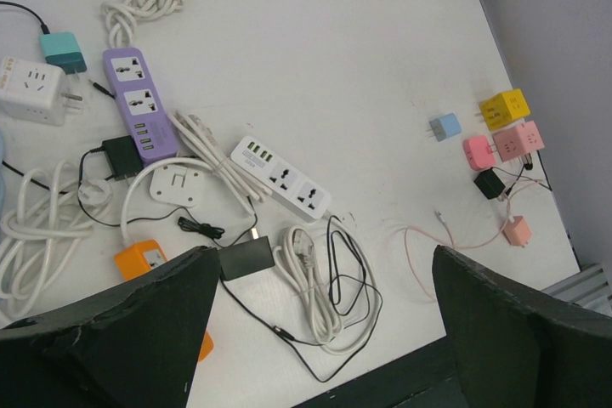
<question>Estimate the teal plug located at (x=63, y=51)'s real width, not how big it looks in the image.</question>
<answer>4.2 centimeters</answer>
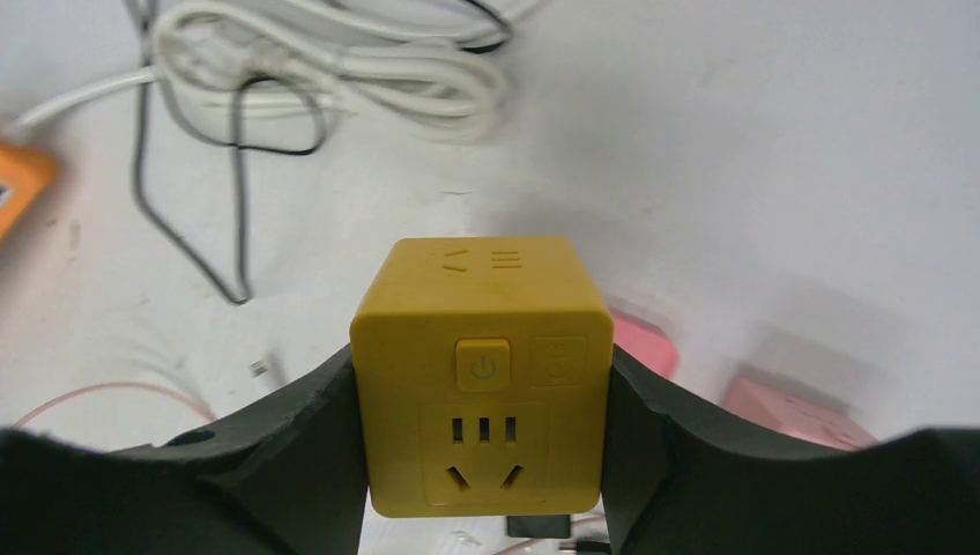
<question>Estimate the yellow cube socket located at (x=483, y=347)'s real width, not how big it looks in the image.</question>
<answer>5.5 centimeters</answer>
